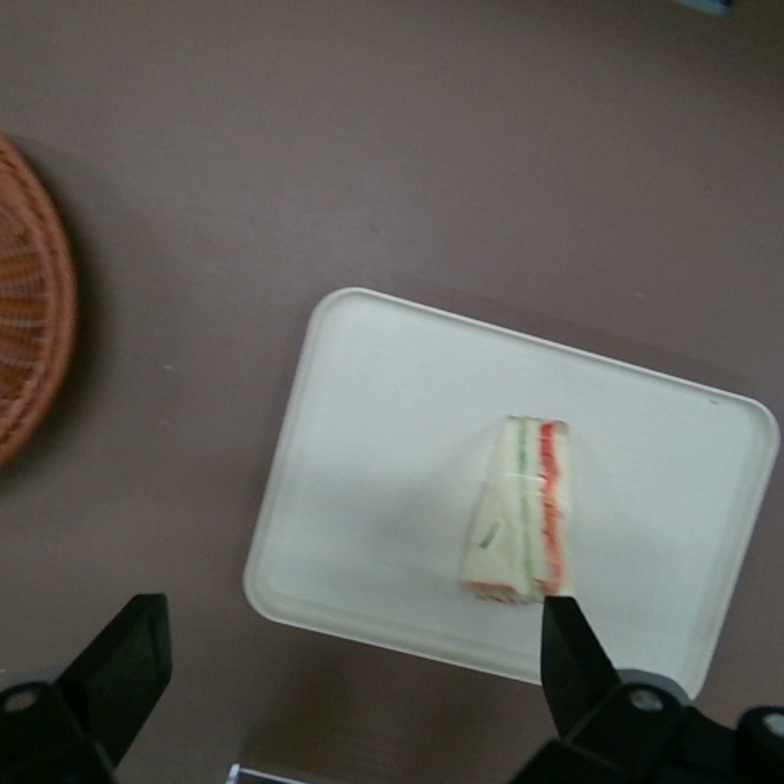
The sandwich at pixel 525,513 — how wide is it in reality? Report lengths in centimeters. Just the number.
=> 7.4
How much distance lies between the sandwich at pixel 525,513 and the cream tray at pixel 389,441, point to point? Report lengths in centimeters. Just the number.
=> 11.7
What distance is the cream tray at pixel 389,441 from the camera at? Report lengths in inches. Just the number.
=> 19.3
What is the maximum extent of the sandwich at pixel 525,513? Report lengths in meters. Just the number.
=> 0.145
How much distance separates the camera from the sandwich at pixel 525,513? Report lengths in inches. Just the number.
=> 19.0
